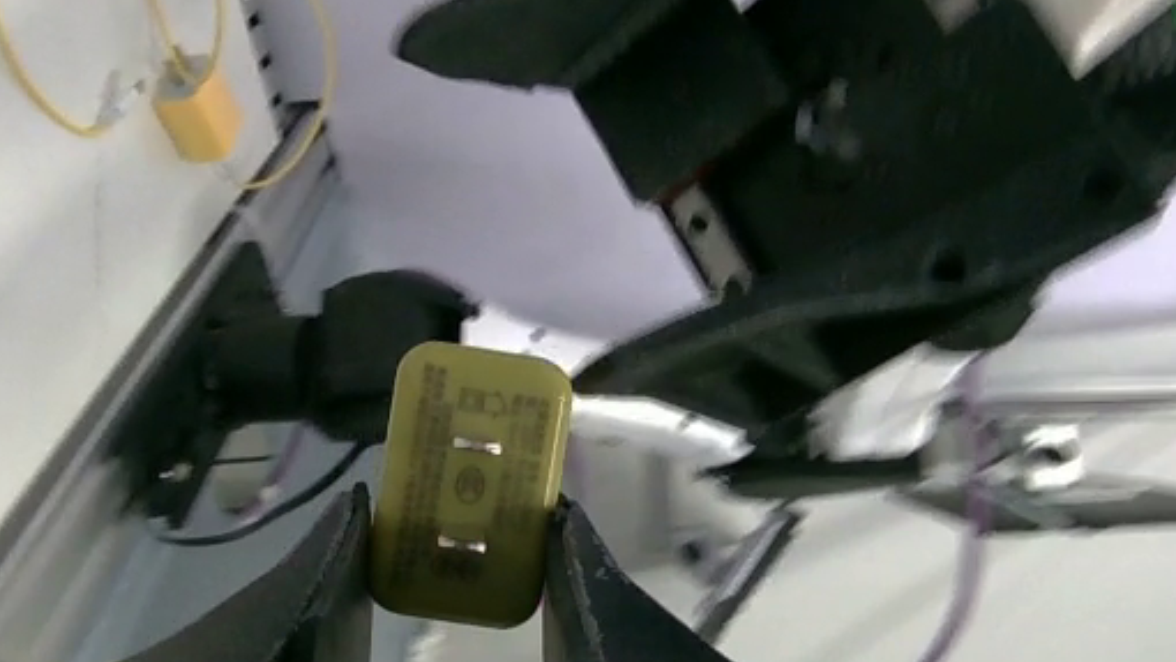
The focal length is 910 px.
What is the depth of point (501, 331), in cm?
49.5
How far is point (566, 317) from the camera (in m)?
0.833
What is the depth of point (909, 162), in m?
0.210
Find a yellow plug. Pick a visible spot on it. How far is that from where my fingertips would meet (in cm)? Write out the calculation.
Where the fingertips would meet: pixel (468, 514), depth ~ 14.9 cm
Yellow plug: pixel (197, 107), depth ~ 48.6 cm
Ahead = object depth - fingertip depth = 48.6 - 14.9 = 33.7 cm
Right of the fingertips ~ -16.0 cm
Down from the fingertips ~ -18.0 cm
Straight-line distance = sqrt(ahead**2 + right**2 + down**2) = sqrt(33.7**2 + (-16.0)**2 + (-18.0)**2) = 41.4 cm
